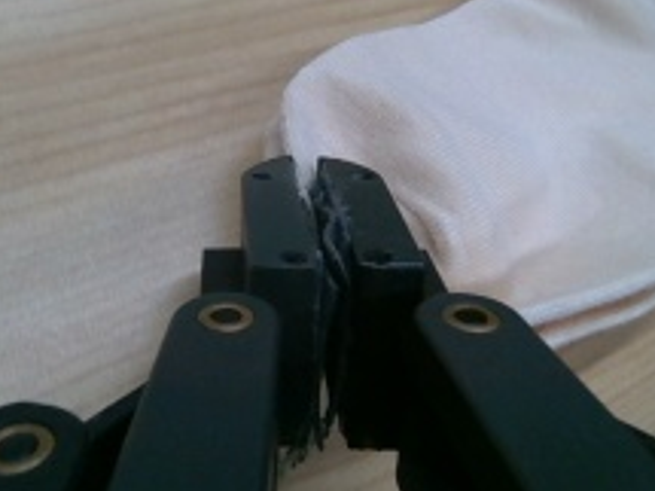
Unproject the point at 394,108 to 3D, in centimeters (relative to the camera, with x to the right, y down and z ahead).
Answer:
(1.2, -2.6, 12.4)

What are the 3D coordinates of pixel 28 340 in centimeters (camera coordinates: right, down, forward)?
(-4.5, 1.4, 9.6)

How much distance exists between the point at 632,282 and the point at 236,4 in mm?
97

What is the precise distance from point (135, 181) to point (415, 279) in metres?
0.058

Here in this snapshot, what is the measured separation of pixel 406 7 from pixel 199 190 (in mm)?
82

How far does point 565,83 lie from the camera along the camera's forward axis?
0.552 feet

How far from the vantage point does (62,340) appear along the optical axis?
0.321ft

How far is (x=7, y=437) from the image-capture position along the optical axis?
0.058 meters

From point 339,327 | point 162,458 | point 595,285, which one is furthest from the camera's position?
point 595,285

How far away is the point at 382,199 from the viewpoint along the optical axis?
0.095 meters

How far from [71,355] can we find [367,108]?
67mm

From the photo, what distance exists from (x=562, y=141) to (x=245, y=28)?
2.92 inches

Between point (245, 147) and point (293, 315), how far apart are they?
0.052 metres

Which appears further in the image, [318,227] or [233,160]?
[233,160]

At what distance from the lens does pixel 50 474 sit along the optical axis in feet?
0.178

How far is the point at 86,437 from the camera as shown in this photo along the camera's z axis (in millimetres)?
60

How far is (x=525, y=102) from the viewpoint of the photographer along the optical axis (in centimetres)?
15.7

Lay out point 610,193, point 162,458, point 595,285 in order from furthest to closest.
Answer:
point 610,193, point 595,285, point 162,458

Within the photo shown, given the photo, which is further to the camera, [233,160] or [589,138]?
[589,138]

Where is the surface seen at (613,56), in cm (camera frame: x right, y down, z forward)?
(7.3, -4.9, 17.9)

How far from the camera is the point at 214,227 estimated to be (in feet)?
0.386

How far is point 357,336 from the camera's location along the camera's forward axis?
8.2cm

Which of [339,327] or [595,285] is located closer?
[339,327]
